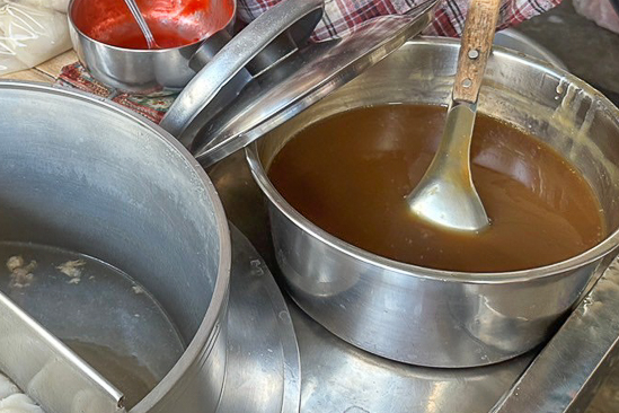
Operator: What distance separates the pot lid seen at (281, 77) from the camera?
Robot: 1.001 meters
Operator: If you measured straight from the metal ladle seen at (460, 121) to the metal bowl of red sauce seen at (169, 18) with a ruler, what would you get?
Robot: 0.343 meters
Operator: How far away does the metal ladle seen at (460, 121) sit from the point where this was shot?
Robot: 0.947 meters
